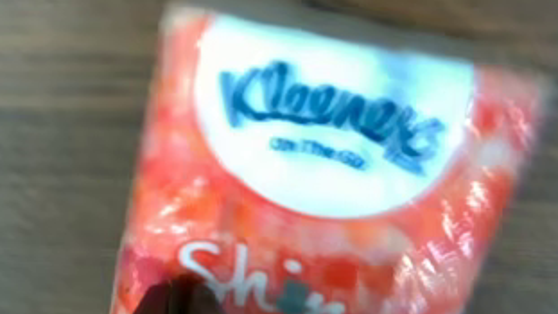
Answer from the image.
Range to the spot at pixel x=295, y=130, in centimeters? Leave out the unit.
8.9
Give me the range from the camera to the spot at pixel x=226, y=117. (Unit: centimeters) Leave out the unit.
8.7
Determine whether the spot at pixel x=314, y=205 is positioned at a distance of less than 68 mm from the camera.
no
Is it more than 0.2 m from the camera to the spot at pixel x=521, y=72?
no
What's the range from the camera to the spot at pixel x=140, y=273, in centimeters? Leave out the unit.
9.5
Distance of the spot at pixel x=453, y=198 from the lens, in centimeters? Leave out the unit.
9.8
